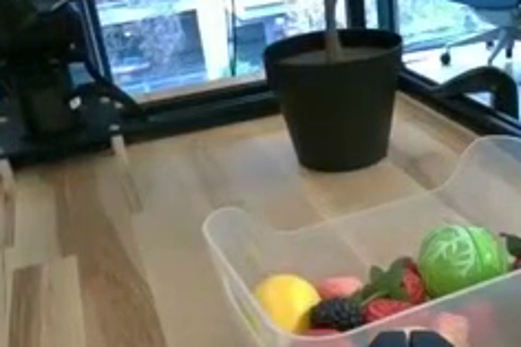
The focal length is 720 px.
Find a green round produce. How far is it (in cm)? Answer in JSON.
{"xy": [462, 257], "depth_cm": 38.3}
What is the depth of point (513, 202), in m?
0.458
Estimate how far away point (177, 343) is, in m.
0.412
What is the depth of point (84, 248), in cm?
53.3
